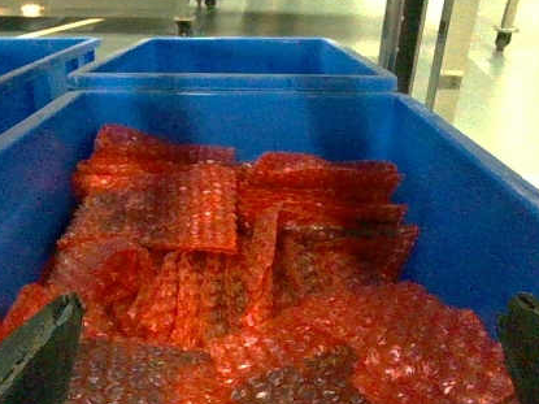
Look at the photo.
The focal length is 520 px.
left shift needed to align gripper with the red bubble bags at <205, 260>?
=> Yes
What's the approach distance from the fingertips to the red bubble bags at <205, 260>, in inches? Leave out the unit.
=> 9.1
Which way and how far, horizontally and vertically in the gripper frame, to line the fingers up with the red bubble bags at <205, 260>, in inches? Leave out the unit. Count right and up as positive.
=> -1.5, -6.6
